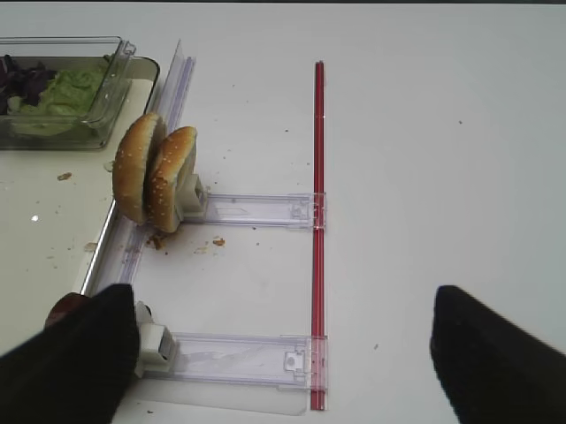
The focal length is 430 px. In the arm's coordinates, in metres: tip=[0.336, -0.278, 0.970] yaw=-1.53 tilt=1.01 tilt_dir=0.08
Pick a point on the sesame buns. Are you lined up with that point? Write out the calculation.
Sesame buns: pixel (157, 177)
Spot straight below the gripper: below the image
Error right in the image ~ -0.099 m
Error up in the image ~ 0.154 m
Image right, in the arm's axes = (cos(yaw), sin(yaw)) = (cos(-1.53), sin(-1.53)) = (0.041, -0.999)
Image up, in the arm's axes = (-sin(yaw), cos(yaw)) = (0.999, 0.041)
Move = error right * image right + error up * image up = -0.099 * (0.041, -0.999) + 0.154 * (0.999, 0.041) = (0.150, 0.105) m
Target = tip + move = (0.336, -0.278) + (0.150, 0.105) = (0.486, -0.173) m
Distance to move = sqrt(0.150**2 + 0.105**2) = 0.183 m
Lined up (within 0.02 m)? 0.183 >= 0.02, so no
